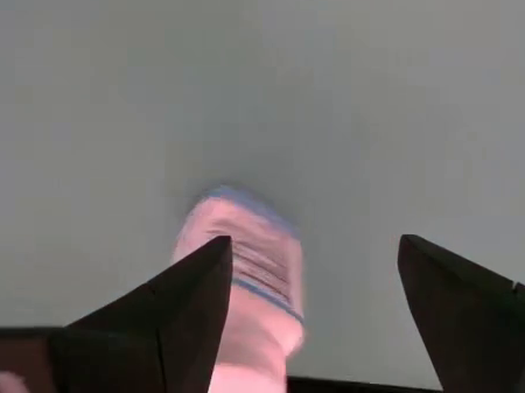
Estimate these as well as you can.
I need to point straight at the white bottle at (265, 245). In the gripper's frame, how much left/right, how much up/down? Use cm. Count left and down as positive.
1.7, 3.6

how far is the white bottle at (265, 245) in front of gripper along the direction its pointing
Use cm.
6.5

